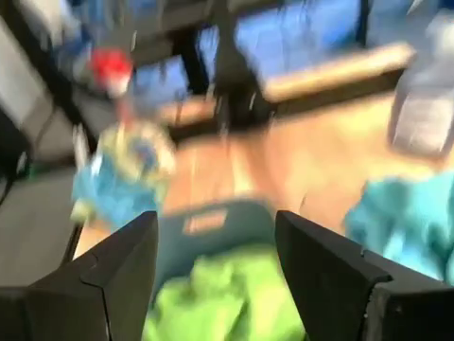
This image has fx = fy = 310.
As shown by the wrist cam, the gripper reaches the turquoise towel at x=418, y=222 in aim by moving down.
Ignoring sideways offset, the turquoise towel at x=418, y=222 is ahead of the fingertips along the tool axis by 167 mm.
The lateral correction needed for the turquoise towel at x=418, y=222 is to the right.
